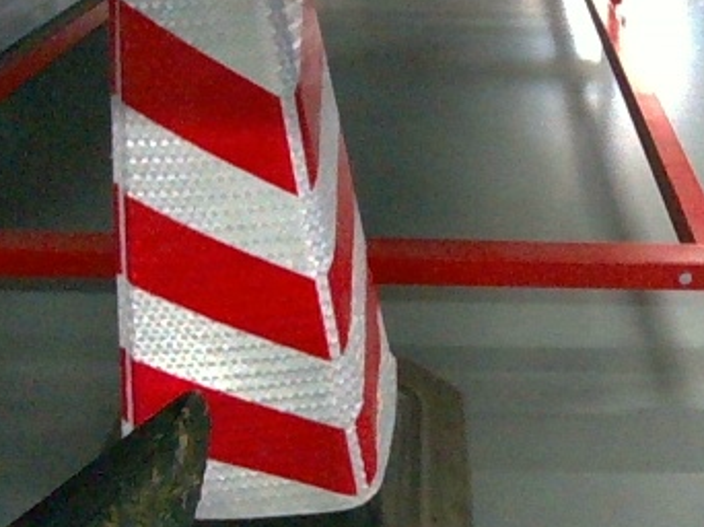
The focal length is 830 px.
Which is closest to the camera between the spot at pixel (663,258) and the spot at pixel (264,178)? the spot at pixel (264,178)
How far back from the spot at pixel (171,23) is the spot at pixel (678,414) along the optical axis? about 0.371 meters
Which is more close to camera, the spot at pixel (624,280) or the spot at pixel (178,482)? the spot at pixel (178,482)
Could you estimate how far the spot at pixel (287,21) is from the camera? about 0.529 meters
